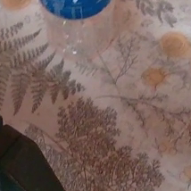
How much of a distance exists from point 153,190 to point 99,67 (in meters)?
0.124

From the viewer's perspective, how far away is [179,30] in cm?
35.1

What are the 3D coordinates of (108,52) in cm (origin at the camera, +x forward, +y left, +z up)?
(34.5, -1.2, 4.0)

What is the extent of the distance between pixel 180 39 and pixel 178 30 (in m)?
0.011

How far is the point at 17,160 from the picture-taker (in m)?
0.143

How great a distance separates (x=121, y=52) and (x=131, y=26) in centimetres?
3.0

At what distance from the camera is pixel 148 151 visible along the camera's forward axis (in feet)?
1.001

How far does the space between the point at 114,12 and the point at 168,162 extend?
16.0cm

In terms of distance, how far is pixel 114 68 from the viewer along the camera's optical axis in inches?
13.33

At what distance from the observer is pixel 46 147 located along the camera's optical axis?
310mm

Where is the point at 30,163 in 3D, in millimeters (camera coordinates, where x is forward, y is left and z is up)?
(144, 28, -29)

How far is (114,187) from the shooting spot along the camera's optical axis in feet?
0.964

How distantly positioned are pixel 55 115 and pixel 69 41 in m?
0.068

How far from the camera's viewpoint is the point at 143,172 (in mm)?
298

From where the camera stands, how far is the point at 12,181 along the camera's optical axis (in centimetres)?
13.9

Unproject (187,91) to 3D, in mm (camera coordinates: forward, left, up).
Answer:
(326, -81, 3)

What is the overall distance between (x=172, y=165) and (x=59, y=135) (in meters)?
0.101

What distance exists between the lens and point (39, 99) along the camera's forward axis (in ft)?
1.079
